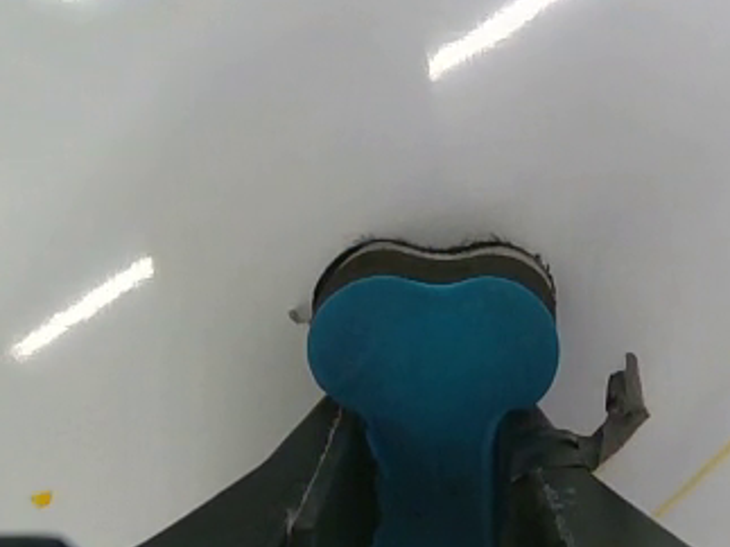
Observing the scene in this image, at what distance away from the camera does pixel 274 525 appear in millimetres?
90

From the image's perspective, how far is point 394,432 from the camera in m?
0.126

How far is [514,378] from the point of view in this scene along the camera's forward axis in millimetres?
122

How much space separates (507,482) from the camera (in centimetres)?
11.5

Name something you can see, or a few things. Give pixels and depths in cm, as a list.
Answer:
- blue eraser [432,342]: 12.3 cm

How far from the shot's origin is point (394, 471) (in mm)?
128

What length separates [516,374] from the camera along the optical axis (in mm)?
122
